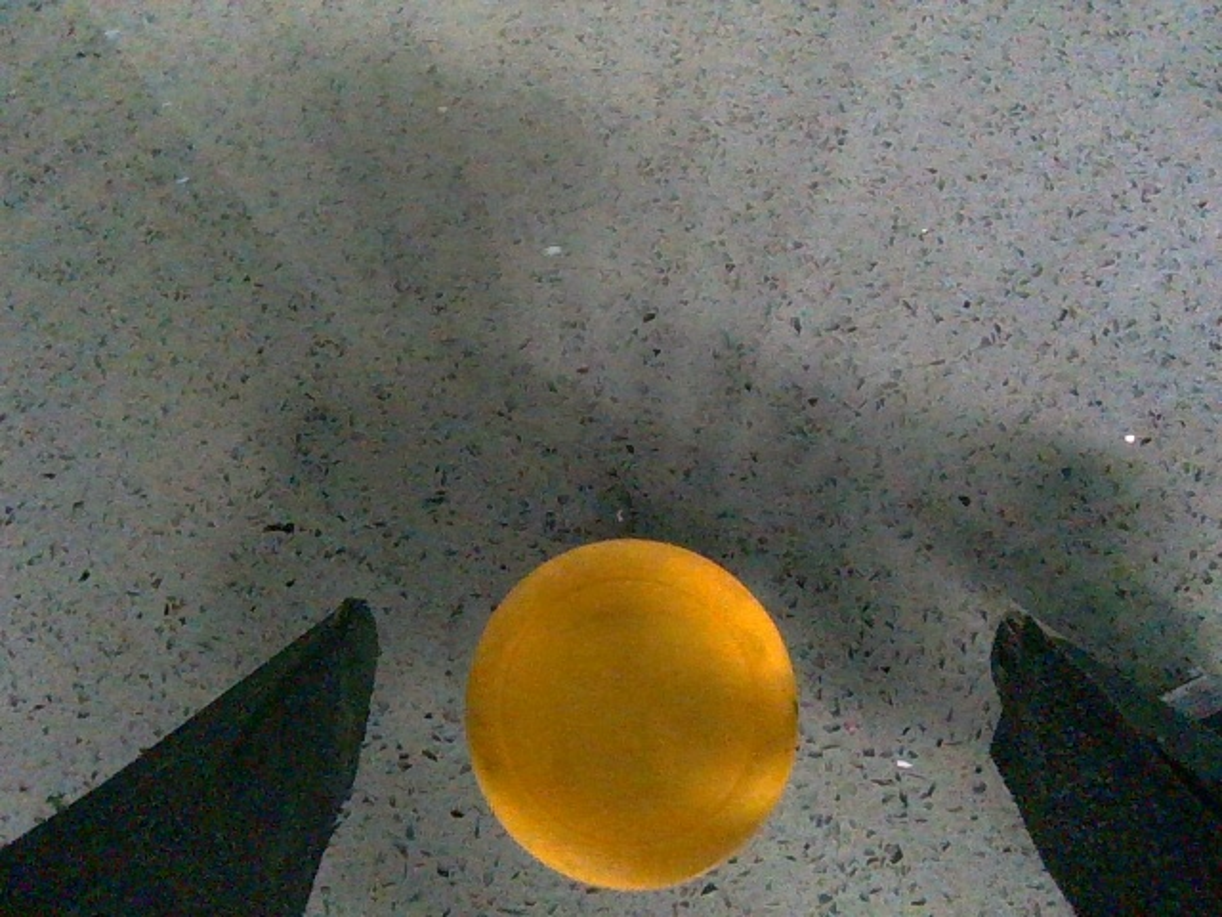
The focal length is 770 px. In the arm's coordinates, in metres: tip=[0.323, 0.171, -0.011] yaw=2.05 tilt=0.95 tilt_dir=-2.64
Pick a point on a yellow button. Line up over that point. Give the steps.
Yellow button: at (632, 713)
Where the gripper would land: (677, 630)
Offset right in the picture ≈ -0.006 m
Offset up in the picture ≈ -0.012 m
Picture right, in the arm's axes = (cos(yaw), sin(yaw)) = (cos(2.05), sin(2.05)) = (-0.461, 0.887)
Picture up, in the arm's axes = (-sin(yaw), cos(yaw)) = (-0.887, -0.461)
Move = offset right × picture right + offset up × picture up = -0.006 × (-0.461, 0.887) + (-0.012) × (-0.887, -0.461) = (0.013, 0.000) m
Target = tip + move = (0.323, 0.171) + (0.013, 0.000) = (0.336, 0.171) m
Distance to move = √(0.013² + 0.000²) = 0.013 m
Lined up before moving (within 0.02 m)? 0.013 < 0.02, so yes
